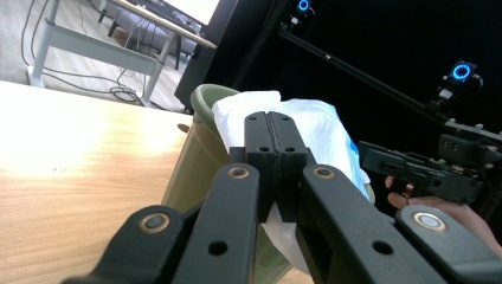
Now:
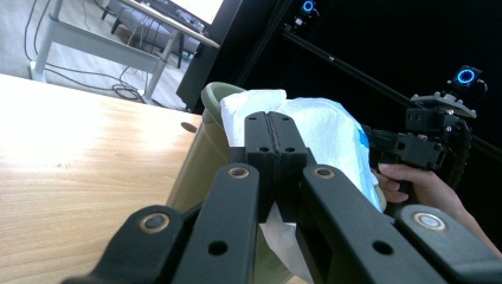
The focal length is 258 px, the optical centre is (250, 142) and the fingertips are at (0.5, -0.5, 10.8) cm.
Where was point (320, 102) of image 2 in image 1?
[314, 105]
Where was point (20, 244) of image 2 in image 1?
[16, 247]
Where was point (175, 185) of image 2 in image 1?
[169, 186]
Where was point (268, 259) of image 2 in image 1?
[261, 255]
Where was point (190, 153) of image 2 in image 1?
[182, 154]
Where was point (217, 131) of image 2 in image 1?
[205, 133]
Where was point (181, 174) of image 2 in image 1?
[174, 175]
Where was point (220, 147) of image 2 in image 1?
[209, 148]
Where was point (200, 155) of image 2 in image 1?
[191, 156]
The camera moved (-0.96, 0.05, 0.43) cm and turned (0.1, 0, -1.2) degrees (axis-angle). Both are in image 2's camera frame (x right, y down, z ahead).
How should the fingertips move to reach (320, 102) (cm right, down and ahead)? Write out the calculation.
Match in image 1: (314, 105)
Lens distortion: small
Without the rotation = (314, 105) rotated by (-0.1, 0, 1.2) degrees = (315, 107)
Disparity in x = 315 - 320 = -5 px, too small to triangulate
Depth by eye ≈ 17.3 cm
Right of the camera = (x - centre x) * depth / focal length = (320 - 250) * 17.3 / 258 = 4.7 cm
Down from the camera = (y - centre y) * depth / focal length = (102 - 142) * 17.3 / 258 = -2.7 cm
Offset = (right, down, depth) - fingertips = (4.7, -2.7, 17.3) - (0.5, -0.5, 10.8) = (4.2, -2.2, 6.5) cm
Would the fingertips close on that exact spot? no
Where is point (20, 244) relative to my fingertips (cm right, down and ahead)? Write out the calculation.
Match in image 1: (16, 247)
Lens distortion: small
Without the rotation = (16, 247) rotated by (-0.1, 0, 1.2) degrees = (14, 243)
Disparity in x = 14 - 20 = -6 px, too small to triangulate
Depth by eye ≈ 23.3 cm
Right of the camera ≈ -21.0 cm
Down from the camera ≈ 9.3 cm
Offset = (right, down, depth) - fingertips = (-21.0, 9.3, 23.3) - (0.5, -0.5, 10.8) = (-21.5, 9.8, 12.5) cm
Would the fingertips close on that exact spot? no
